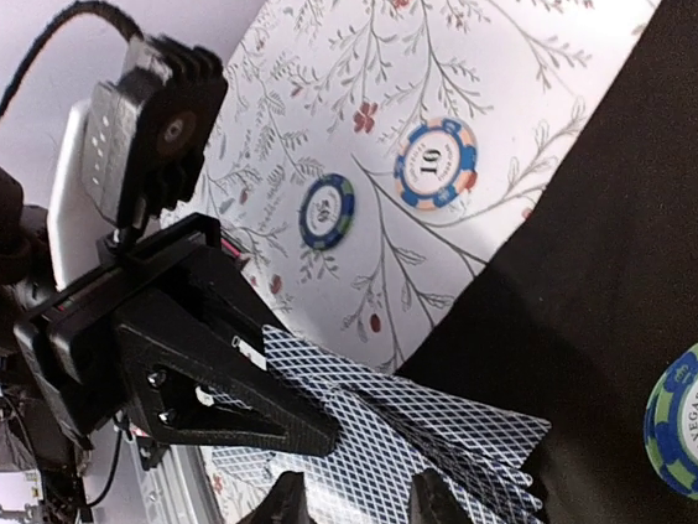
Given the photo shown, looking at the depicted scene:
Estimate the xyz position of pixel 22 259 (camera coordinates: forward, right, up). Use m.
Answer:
(0.150, -0.146, 0.002)

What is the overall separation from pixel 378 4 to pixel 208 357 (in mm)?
213

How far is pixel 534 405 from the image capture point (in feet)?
0.40

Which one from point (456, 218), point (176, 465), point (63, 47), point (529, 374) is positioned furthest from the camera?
point (63, 47)

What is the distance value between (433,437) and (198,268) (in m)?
0.10

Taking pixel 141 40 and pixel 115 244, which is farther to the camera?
pixel 115 244

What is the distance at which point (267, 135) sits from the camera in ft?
0.91

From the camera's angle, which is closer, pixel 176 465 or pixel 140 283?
pixel 140 283

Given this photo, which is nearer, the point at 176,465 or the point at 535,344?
the point at 535,344

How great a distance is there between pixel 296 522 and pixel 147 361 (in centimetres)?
7.7

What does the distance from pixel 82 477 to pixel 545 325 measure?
34.80 inches

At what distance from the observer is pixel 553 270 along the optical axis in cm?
12.4

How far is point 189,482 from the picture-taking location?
0.29 m

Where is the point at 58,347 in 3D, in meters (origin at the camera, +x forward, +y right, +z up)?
(0.107, -0.089, -0.026)

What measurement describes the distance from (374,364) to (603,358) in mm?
95

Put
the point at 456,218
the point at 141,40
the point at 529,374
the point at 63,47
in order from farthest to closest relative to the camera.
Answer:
1. the point at 63,47
2. the point at 456,218
3. the point at 529,374
4. the point at 141,40

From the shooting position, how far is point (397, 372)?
0.16 meters

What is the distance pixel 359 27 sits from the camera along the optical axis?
0.740 feet

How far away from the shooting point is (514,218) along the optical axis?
0.457 feet

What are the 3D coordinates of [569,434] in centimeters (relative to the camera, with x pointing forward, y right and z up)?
(11.0, 6.8, -5.2)

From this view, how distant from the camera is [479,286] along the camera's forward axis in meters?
0.14

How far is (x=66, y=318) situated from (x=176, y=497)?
10.63 inches

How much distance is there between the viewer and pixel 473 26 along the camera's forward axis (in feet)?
0.54
